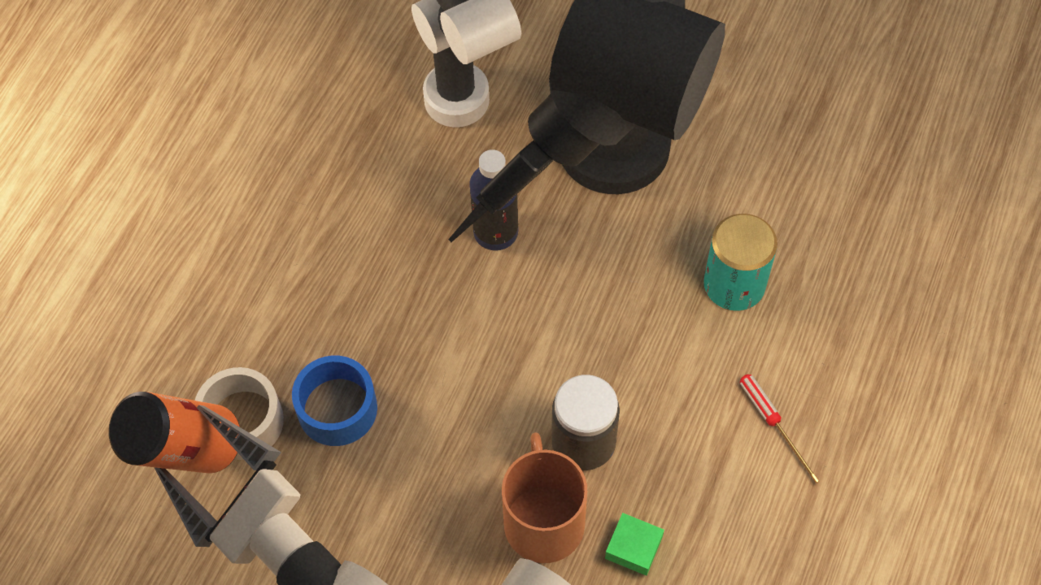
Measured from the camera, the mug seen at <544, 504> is 1.72 m away.
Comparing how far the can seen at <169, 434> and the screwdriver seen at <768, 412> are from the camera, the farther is the screwdriver.
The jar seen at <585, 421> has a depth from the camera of 1.65 m.
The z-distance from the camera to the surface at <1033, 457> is 1.74 m.
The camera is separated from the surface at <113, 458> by 1.75 m.
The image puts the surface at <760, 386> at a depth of 1.77 m.
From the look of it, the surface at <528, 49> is 2.01 m from the camera.
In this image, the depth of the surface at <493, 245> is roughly 1.86 m.
